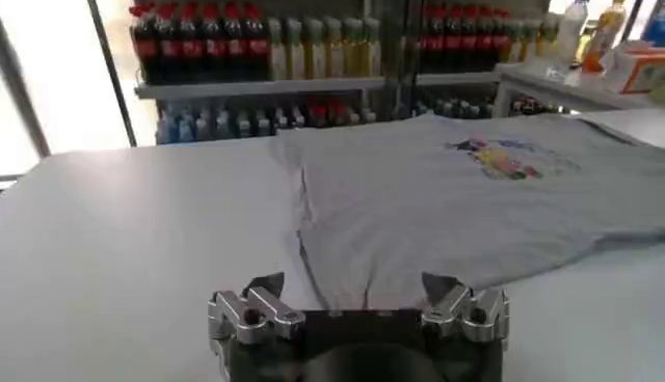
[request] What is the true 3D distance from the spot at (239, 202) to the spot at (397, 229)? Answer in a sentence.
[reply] distance from the spot at (239, 202) to the spot at (397, 229) is roughly 0.177m
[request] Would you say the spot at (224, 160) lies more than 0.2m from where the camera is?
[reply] Yes.
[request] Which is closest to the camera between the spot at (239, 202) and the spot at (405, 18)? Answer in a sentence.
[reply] Depth-wise, of the spot at (239, 202) and the spot at (405, 18), the nearer is the spot at (239, 202).
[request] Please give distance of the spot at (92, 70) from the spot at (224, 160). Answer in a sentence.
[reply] The straight-line distance between the spot at (92, 70) and the spot at (224, 160) is 1.636m.
